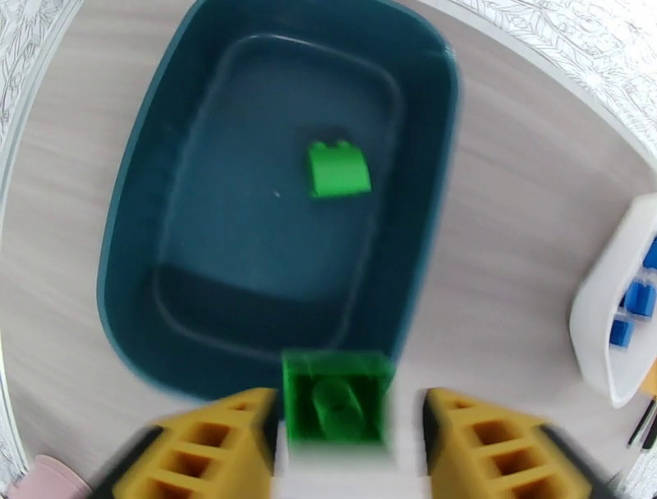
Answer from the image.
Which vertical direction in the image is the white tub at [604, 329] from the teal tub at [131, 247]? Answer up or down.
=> down
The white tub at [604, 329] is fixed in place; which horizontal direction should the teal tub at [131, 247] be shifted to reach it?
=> right
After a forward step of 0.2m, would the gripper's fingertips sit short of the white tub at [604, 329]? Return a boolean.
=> false
